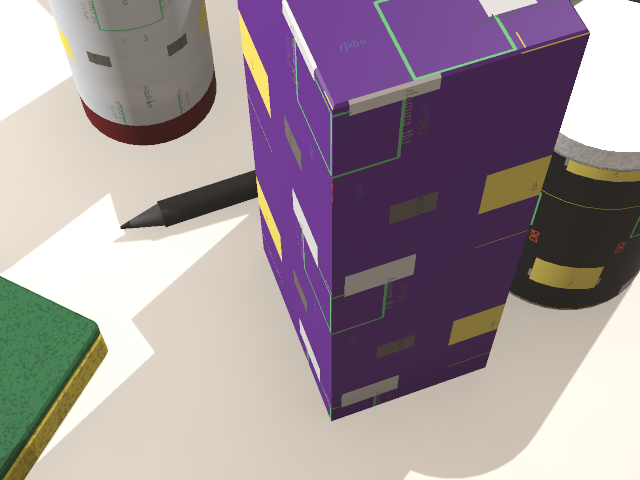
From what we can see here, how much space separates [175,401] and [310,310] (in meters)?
0.08

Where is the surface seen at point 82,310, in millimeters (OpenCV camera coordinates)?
(-97, 29, 441)

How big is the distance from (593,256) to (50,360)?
206 millimetres

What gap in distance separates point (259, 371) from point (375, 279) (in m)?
0.12

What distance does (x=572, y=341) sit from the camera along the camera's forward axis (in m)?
0.43

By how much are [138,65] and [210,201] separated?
2.52 inches

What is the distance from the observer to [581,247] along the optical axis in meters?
0.39

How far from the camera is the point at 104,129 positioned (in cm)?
48.1

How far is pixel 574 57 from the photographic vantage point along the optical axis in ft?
0.86

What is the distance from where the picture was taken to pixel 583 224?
378 millimetres

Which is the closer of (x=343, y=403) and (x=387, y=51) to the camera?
(x=387, y=51)

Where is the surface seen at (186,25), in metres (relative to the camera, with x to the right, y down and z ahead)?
(-0.054, -0.086, 0.434)

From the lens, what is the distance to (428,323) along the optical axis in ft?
1.21

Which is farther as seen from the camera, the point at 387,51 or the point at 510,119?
the point at 510,119

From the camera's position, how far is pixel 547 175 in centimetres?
36.4

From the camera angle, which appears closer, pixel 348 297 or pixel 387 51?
pixel 387 51

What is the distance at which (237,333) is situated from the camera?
0.44 meters

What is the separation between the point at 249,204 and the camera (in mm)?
467

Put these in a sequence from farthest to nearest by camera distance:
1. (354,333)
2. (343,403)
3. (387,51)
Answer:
(343,403) > (354,333) > (387,51)

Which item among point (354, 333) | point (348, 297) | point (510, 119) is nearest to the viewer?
point (510, 119)

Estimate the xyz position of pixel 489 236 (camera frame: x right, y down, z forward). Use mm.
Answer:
(52, -1, 328)

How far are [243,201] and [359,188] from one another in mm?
190
